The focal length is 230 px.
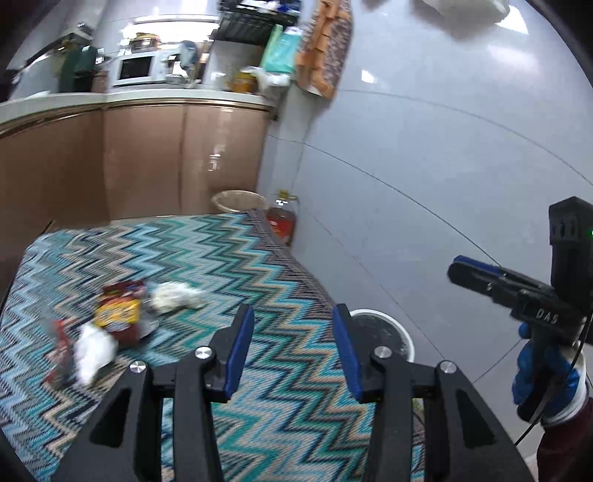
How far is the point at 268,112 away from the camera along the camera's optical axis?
1.070m

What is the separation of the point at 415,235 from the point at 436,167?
0.207 metres

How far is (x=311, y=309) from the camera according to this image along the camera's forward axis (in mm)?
341

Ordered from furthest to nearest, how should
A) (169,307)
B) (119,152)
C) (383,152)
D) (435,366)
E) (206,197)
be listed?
1. (206,197)
2. (119,152)
3. (383,152)
4. (435,366)
5. (169,307)

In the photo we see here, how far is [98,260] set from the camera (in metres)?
0.295

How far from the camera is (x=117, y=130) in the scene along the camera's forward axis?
763mm

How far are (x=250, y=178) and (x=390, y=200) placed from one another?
0.869m

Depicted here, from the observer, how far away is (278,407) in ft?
0.673

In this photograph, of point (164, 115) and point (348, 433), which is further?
point (164, 115)

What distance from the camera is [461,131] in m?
0.401

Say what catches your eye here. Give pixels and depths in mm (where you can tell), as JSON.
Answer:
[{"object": "zigzag cloth", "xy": [237, 260], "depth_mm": 402}, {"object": "red wrapper", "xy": [61, 350]}, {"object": "crumpled white tissue", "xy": [174, 295], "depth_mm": 273}, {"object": "white-rimmed bin", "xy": [389, 334], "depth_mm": 646}]

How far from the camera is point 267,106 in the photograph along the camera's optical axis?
1.035 meters

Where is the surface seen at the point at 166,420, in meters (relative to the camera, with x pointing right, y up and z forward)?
(-0.129, -0.174, 0.155)

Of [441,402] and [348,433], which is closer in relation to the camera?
[441,402]

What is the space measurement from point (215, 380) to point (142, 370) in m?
0.029

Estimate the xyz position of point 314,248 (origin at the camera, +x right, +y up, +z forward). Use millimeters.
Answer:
(100, 7, 1081)

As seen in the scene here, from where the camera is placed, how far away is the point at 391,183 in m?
0.648

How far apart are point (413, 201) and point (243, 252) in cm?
49.2
